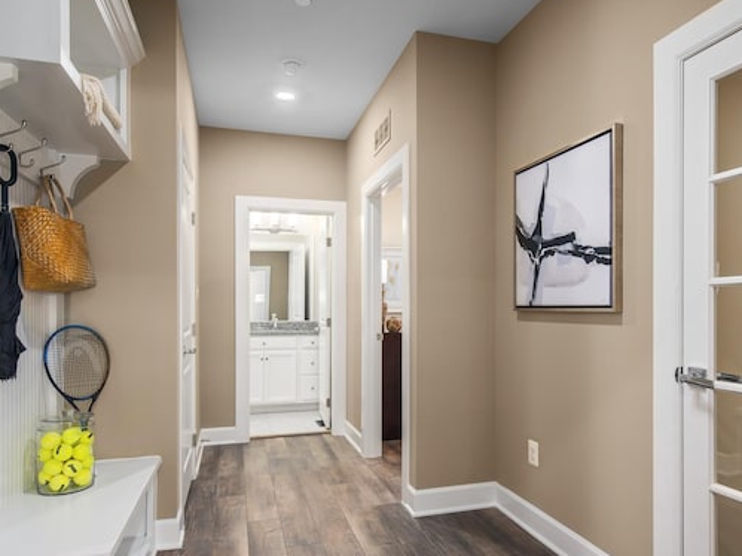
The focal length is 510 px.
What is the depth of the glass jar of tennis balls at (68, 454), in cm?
186.9
